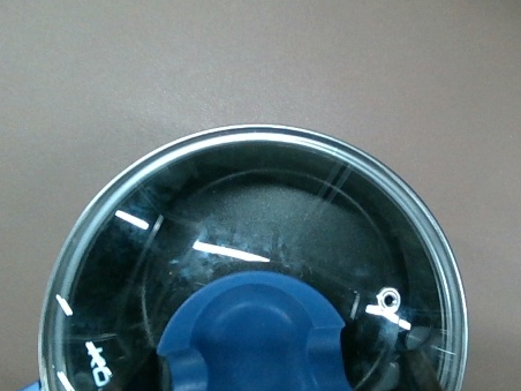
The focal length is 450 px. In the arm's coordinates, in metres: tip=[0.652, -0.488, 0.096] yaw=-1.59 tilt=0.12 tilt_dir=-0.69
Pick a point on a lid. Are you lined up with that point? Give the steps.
Lid: pixel (238, 200)
Going straight down, the gripper lands at: (281, 362)
Gap right in the image ≈ -0.021 m
Gap up in the image ≈ 0.060 m
Image right, in the arm's axes = (cos(yaw), sin(yaw)) = (cos(-1.59), sin(-1.59)) = (-0.019, -1.000)
Image up, in the arm's axes = (-sin(yaw), cos(yaw)) = (1.000, -0.019)
Move = gap right · image right + gap up · image up = -0.021 · (-0.019, -1.000) + 0.060 · (1.000, -0.019) = (0.060, 0.020) m
New position = tip + move = (0.652, -0.488) + (0.060, 0.020) = (0.712, -0.468) m
Length of the move = √(0.060² + 0.020²) = 0.063 m
Lined up (within 0.02 m)? 0.063 ≥ 0.02, so no
